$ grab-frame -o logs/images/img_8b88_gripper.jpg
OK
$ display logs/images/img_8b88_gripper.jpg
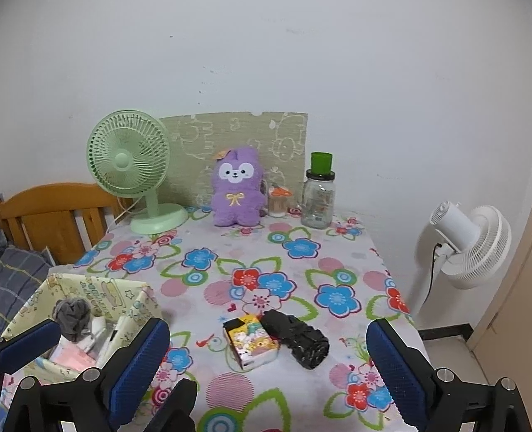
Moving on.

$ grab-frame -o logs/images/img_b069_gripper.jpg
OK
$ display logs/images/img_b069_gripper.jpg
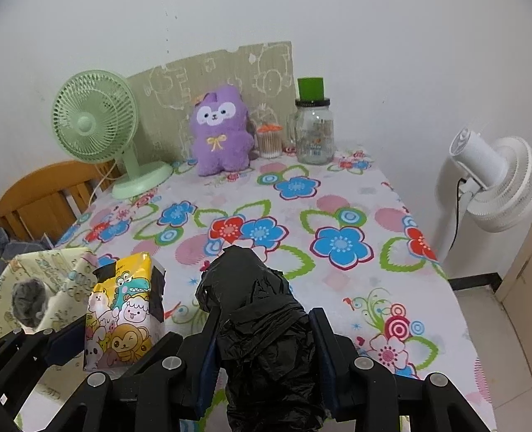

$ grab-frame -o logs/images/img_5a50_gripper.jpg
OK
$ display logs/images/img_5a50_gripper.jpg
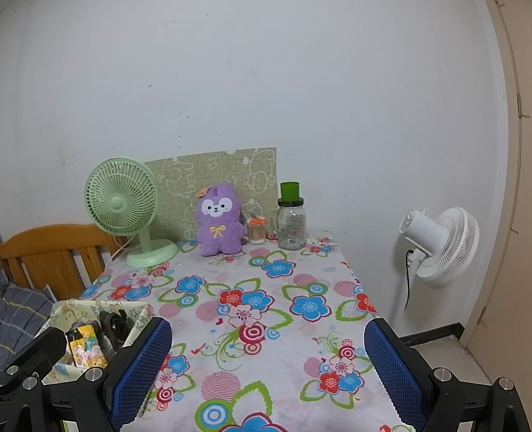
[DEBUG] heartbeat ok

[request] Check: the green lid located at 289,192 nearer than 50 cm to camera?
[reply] nope
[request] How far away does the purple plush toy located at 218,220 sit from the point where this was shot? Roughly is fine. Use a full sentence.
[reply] The range from the camera to the purple plush toy located at 218,220 is 72 cm.
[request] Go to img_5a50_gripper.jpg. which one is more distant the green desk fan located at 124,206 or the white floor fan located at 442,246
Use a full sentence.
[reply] Given the green desk fan located at 124,206 and the white floor fan located at 442,246, the farther one from the lens is the white floor fan.
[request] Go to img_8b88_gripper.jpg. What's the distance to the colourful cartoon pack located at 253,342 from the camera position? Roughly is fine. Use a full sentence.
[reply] The colourful cartoon pack located at 253,342 appears at a camera distance of 30 cm.
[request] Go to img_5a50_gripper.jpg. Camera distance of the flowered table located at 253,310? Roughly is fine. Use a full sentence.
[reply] From where the picture was taken, the flowered table located at 253,310 is about 47 cm away.
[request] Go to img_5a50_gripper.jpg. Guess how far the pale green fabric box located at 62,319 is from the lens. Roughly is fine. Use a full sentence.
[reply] The estimated depth of the pale green fabric box located at 62,319 from the camera is 32 cm.
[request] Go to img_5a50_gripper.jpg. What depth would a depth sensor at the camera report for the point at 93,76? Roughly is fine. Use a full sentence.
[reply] Judging by eye, the point at 93,76 is 66 cm from the camera.
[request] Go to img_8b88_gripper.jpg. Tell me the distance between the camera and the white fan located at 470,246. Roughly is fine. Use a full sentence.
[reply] The white fan located at 470,246 sits 58 cm from the camera.
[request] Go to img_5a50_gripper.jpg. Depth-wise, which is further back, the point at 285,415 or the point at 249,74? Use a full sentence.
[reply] Of the point at 285,415 and the point at 249,74, the more distant from the viewpoint is the point at 249,74.
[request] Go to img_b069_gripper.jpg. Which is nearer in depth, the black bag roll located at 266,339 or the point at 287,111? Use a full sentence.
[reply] Checking the black bag roll located at 266,339 against the point at 287,111, the one with less depth is the black bag roll located at 266,339.
